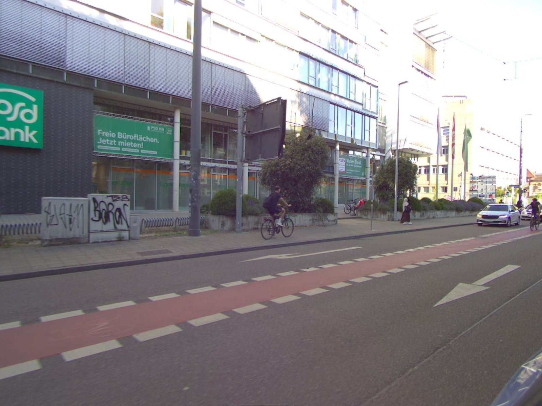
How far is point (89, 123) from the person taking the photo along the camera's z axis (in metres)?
16.9

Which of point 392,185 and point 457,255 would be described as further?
point 392,185

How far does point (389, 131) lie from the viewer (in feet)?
132

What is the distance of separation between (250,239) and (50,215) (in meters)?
5.94

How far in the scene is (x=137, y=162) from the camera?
69.3ft

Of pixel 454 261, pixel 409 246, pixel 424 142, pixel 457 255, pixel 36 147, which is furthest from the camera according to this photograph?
pixel 424 142

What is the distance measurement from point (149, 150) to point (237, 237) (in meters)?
10.8

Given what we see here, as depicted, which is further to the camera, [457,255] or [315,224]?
[315,224]

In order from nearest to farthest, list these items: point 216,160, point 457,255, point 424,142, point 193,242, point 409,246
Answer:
point 457,255 < point 193,242 < point 409,246 < point 216,160 < point 424,142

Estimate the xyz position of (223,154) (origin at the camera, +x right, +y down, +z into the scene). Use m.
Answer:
(-3.67, -3.59, 25.78)

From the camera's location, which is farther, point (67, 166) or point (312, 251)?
point (67, 166)

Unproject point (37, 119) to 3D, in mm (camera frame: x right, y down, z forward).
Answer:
(-10761, -3718, 15181)

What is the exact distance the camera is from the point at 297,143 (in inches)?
628

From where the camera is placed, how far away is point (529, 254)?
966 cm

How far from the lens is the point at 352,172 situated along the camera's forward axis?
33.9 metres

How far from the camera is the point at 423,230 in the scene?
17.1m

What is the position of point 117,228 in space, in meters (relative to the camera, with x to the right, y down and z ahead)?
(-4.74, 0.75, 10.24)

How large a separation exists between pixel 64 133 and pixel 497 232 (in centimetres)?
2137

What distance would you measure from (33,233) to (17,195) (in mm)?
5982

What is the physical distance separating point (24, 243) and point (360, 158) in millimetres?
30887

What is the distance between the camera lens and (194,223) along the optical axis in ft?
38.6

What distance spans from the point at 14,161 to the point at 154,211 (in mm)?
6887

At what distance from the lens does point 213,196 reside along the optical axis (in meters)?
13.8
